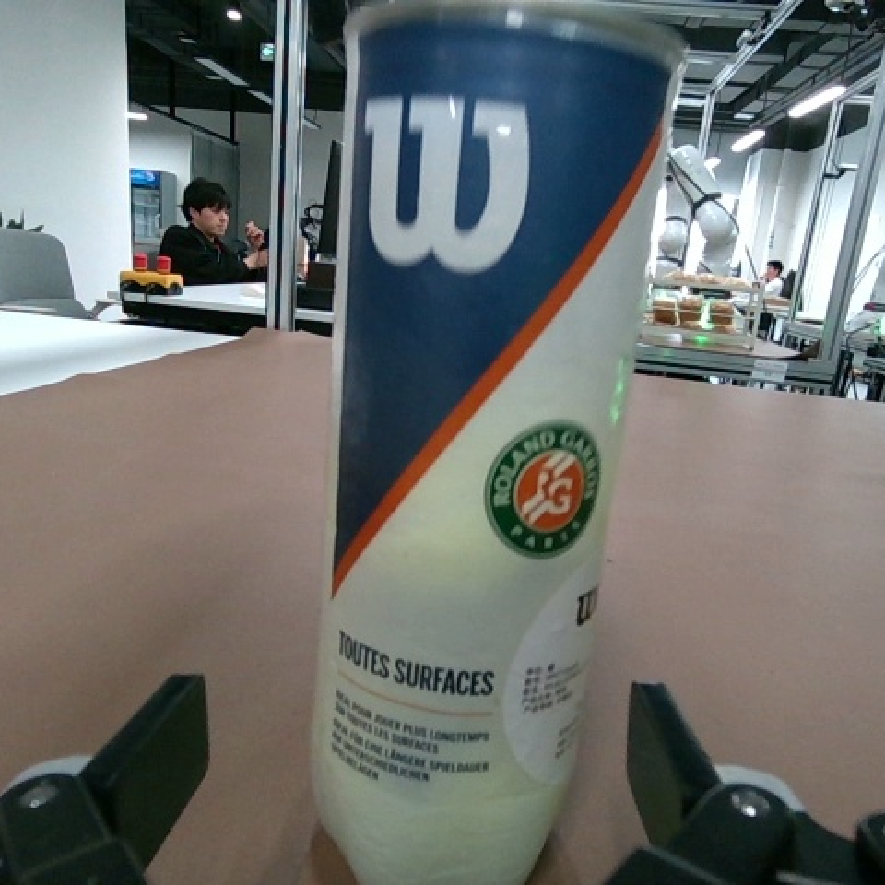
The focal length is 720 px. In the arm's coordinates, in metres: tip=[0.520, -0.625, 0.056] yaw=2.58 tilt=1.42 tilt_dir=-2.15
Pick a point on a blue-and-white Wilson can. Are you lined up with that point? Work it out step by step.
Blue-and-white Wilson can: at (507, 133)
Where the gripper would land if lowered straight down: (414, 764)
Error right in the image ~ 0.008 m
Error up in the image ~ -0.013 m (measured parallel to the ground, though from here the point appears above the landing spot)
Image right, in the arm's axes = (cos(yaw), sin(yaw)) = (cos(2.58), sin(2.58)) = (-0.846, 0.533)
Image up, in the arm's axes = (-sin(yaw), cos(yaw)) = (-0.533, -0.846)
Move = error right * image right + error up * image up = 0.008 * (-0.846, 0.533) + (-0.013) * (-0.533, -0.846) = (0.000, 0.015) m
Goal = tip + move = (0.520, -0.625) + (0.000, 0.015) = (0.520, -0.610) m
Distance to move = sqrt(0.000**2 + 0.015**2) = 0.015 m
Lined up (within 0.02 m)? 0.015 < 0.02, so yes
